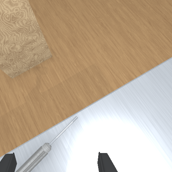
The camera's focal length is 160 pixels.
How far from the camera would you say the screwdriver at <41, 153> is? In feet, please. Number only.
0.7
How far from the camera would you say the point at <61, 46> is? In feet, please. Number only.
4.4
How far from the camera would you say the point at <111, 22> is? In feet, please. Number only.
4.6
